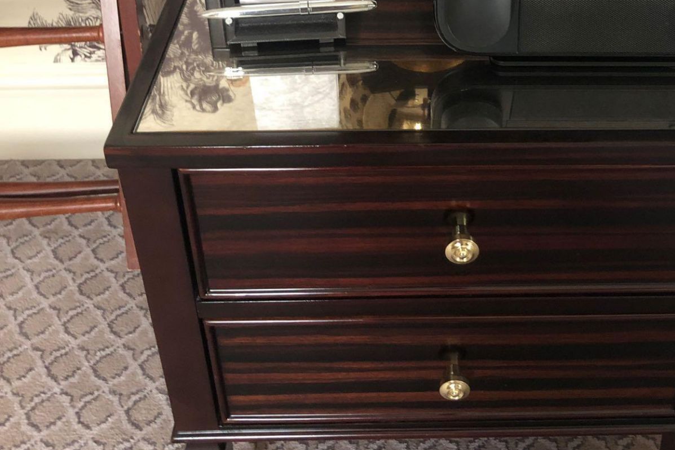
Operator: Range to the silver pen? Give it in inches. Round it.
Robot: 38 inches
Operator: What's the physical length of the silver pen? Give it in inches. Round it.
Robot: 6 inches
